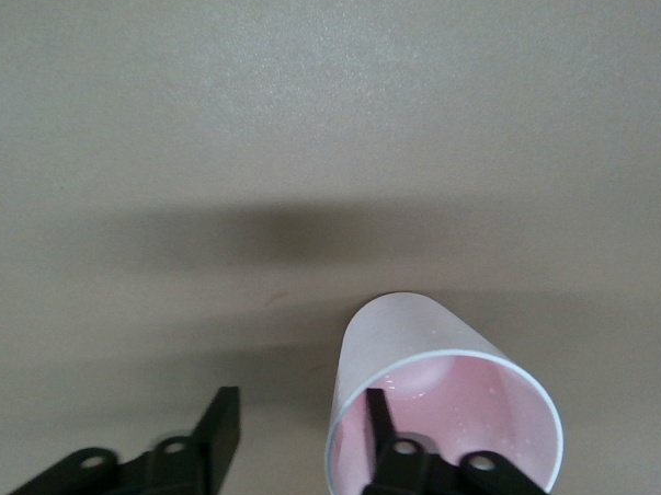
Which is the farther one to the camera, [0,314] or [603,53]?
[0,314]

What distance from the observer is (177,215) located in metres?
0.194

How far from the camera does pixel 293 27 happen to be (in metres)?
0.176

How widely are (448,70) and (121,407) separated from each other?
0.748 feet

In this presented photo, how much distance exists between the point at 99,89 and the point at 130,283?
8.7cm

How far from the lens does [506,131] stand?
0.189 m

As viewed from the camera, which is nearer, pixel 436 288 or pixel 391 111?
pixel 391 111

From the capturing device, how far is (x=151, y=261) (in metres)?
0.199

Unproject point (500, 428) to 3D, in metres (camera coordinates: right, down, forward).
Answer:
(0.067, 0.071, 0.165)

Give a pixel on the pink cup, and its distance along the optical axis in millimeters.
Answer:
[440,417], 197 millimeters

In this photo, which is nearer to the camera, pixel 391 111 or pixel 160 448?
pixel 160 448

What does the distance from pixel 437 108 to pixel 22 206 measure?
0.629 ft

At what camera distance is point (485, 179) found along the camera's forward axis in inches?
7.64

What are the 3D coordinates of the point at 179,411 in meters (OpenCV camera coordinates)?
(-0.079, 0.085, 0.219)

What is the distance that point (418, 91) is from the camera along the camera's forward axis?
0.184 meters

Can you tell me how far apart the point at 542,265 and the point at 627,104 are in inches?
3.13

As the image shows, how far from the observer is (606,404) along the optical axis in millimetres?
225

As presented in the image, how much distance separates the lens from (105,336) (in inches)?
8.17
